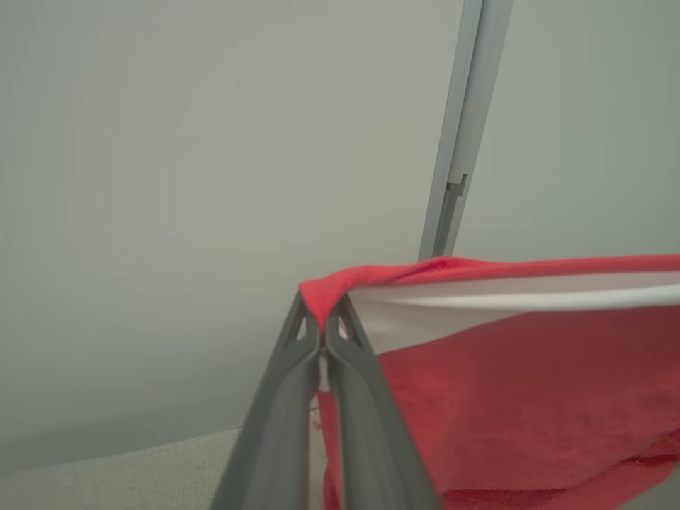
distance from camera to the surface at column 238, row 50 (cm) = 37.4
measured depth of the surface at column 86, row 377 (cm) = 44.9
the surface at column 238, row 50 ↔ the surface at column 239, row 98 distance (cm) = 4.7
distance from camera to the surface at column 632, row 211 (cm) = 71.9
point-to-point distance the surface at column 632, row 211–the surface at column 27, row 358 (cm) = 106.7
